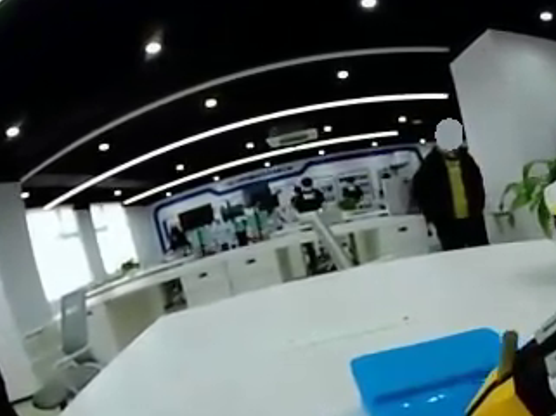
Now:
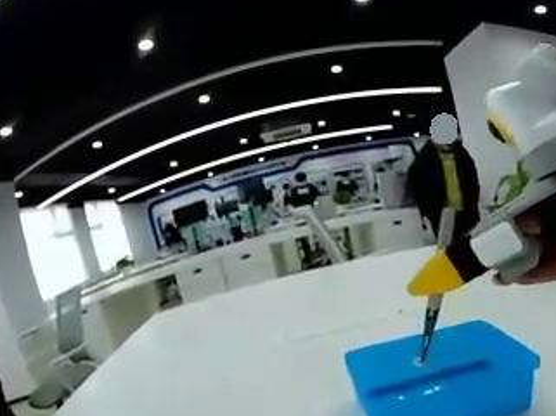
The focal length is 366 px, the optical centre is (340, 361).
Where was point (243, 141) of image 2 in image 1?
[249, 145]
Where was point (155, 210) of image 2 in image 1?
[160, 213]
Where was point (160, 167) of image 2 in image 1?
[166, 170]
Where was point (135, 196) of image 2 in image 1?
[141, 199]
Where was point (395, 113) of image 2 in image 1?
[401, 119]
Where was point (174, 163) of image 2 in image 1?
[180, 167]
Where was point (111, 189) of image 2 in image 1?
[117, 192]
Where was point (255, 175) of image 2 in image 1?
[261, 180]
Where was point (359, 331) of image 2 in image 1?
[364, 338]
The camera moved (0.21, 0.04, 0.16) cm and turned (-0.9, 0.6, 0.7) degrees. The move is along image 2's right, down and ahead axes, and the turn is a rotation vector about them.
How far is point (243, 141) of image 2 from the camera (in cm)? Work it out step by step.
Match in image 1: (249, 145)
Lens distortion: too large to triangulate
Depth by eye: about 465.1 cm
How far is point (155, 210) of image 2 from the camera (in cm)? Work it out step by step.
Match in image 1: (160, 213)
Lens distortion: too large to triangulate
Depth by eye: about 489.9 cm
